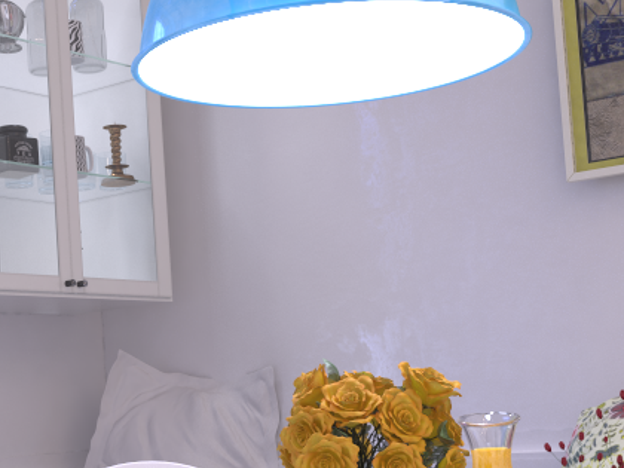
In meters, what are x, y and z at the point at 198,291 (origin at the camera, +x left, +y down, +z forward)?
(0.33, 0.17, 3.79)

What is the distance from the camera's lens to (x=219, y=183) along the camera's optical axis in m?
3.78

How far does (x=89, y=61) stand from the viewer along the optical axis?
11.6 feet

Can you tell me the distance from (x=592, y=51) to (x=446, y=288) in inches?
26.3

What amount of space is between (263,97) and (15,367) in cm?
178

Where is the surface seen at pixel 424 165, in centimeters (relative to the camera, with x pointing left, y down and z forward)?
(-28, -17, 341)

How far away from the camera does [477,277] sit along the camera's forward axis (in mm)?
3305

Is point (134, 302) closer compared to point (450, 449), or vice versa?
point (450, 449)

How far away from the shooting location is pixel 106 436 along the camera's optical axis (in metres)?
3.66

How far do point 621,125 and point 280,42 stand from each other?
45.8 inches

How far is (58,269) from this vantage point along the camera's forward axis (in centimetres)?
331

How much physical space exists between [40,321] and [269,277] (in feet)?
2.28

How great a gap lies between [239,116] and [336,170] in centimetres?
37

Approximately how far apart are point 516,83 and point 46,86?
3.85 ft

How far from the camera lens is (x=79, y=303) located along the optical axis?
3546mm

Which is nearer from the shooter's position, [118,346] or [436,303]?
[436,303]

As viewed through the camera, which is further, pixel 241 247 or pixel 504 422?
pixel 241 247

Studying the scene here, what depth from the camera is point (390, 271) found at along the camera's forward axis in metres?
3.45

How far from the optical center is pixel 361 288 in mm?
3489

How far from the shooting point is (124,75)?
3630 millimetres

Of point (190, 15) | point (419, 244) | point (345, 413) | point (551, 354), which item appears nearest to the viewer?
point (345, 413)

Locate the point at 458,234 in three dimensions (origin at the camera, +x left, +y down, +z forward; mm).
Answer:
(-361, 2, 3344)

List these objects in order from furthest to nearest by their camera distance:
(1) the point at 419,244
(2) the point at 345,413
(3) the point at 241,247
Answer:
1. (3) the point at 241,247
2. (1) the point at 419,244
3. (2) the point at 345,413
